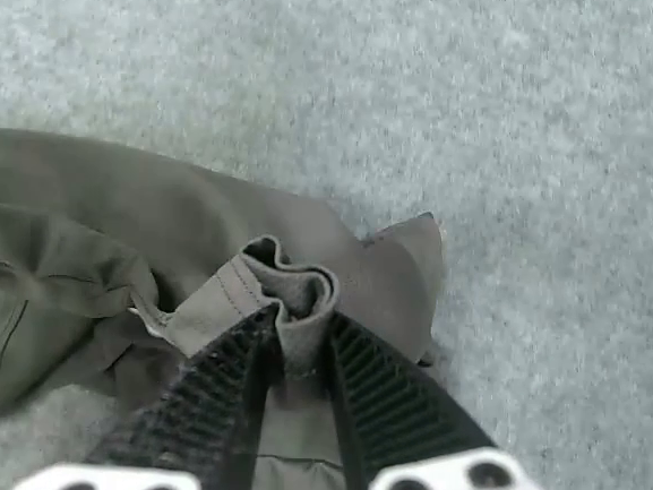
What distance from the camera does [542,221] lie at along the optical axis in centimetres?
29.3

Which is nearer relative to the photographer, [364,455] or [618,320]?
[364,455]

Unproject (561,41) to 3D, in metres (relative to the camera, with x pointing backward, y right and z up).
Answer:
(-0.294, 0.136, 0.118)

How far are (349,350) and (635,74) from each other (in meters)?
0.277

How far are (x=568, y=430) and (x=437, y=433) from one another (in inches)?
9.78

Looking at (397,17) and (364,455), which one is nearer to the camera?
(364,455)

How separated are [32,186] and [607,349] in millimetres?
315

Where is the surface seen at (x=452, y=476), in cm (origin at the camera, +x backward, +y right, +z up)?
(-7.6, 1.8, -3.4)

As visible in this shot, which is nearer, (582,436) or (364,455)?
(364,455)

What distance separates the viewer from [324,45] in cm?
29.5

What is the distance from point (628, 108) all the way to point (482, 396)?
0.608 ft

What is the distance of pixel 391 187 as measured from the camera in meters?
0.294

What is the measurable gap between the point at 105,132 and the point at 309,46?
127 mm

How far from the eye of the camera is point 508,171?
29.4 centimetres

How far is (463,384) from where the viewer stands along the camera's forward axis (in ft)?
0.963

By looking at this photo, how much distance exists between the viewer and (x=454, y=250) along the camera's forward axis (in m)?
0.294

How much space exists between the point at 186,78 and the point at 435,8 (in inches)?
5.88

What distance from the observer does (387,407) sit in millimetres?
97

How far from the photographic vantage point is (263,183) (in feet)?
0.960

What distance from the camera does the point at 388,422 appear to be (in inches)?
3.66

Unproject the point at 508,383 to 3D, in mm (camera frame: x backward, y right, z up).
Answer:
(-293, 103, -78)
